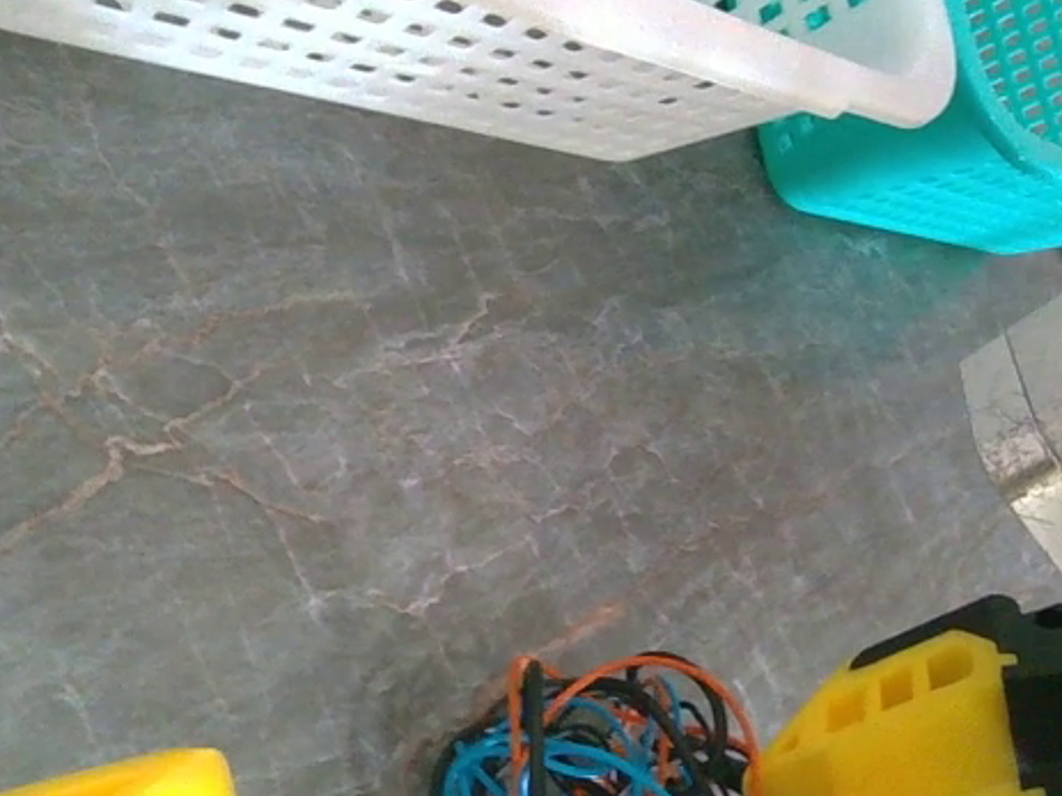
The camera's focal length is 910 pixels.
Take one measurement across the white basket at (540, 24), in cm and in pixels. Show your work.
True size ≈ 22.7 cm
Opposite edges: (24, 32), (948, 32)
Size in pixels = 948 - 24 = 924 px
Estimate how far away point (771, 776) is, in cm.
19.3
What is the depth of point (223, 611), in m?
0.196
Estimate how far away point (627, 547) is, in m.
0.272
